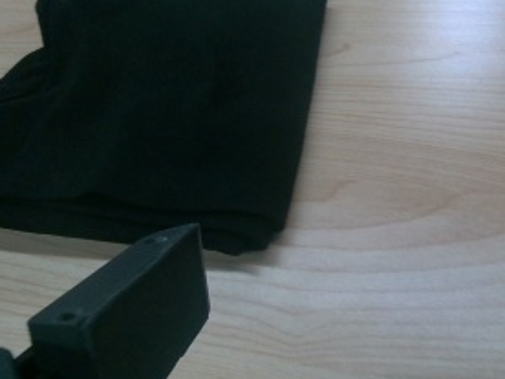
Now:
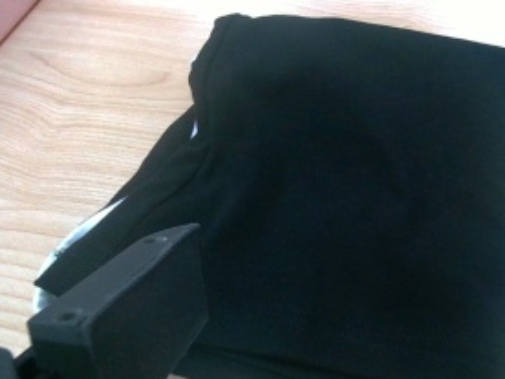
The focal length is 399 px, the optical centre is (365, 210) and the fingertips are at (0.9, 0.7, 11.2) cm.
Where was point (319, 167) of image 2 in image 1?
[145, 67]
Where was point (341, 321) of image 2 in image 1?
[149, 171]
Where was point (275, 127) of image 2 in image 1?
[107, 38]
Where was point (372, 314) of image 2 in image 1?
[177, 165]
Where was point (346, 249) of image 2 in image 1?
[161, 123]
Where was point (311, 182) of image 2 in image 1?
[138, 78]
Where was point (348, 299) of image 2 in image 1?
[157, 156]
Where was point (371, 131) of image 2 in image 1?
[192, 38]
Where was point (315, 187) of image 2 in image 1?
[141, 82]
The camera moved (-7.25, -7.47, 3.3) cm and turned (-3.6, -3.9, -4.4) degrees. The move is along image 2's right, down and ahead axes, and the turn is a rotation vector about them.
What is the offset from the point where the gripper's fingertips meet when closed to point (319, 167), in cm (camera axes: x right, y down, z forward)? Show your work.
In image 1: (145, 67)
Lens distortion: small
Corrected for the turn = (145, 67) rotated by (3.6, 3.9, 4.4) degrees = (186, 28)
Parallax in y = 28 - 167 = -139 px
Pixels from centre = 28 - 210 = -182 px
Depth = (focal length × move down - pixels from centre × move ahead) / parallax = (399 × (-7.47) - (-182) × 3.3) / (-139) = (-2980.53 - (-600.6)) / (-139) = -2379.93 / (-139) = 17.1 cm
Right of the camera = (x - centre x) × depth / focal length = (319 - 365) × 17.1 / 399 = -2.0 cm
Down from the camera = (y - centre y) × depth / focal length = (167 - 210) × 17.1 / 399 = -1.8 cm
From the fingertips = (right, down, depth) - fingertips = (-2.0, -1.8, 17.1) - (0.9, 0.7, 11.2) = (-2.9, -2.5, 5.9) cm
Between the fingers? no
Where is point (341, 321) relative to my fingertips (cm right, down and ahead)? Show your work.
In image 1: (149, 171)
Lens distortion: small
Corrected for the turn = (149, 171) rotated by (3.6, 3.9, 4.4) degrees = (186, 132)
Parallax in y = 132 - 321 = -189 px
Pixels from centre = 132 - 210 = -78 px
Depth = (focal length × move down - pixels from centre × move ahead) / parallax = (399 × (-7.47) - (-78) × 3.3) / (-189) = (-2980.53 - (-257.4)) / (-189) = -2723.13 / (-189) = 14.4 cm
Right of the camera = (x - centre x) × depth / focal length = (341 - 365) × 14.4 / 399 = -0.9 cm
Down from the camera = (y - centre y) × depth / focal length = (321 - 210) × 14.4 / 399 = 4.0 cm
From the fingertips = (right, down, depth) - fingertips = (-0.9, 4.0, 14.4) - (0.9, 0.7, 11.2) = (-1.8, 3.3, 3.2) cm
Between the fingers? no
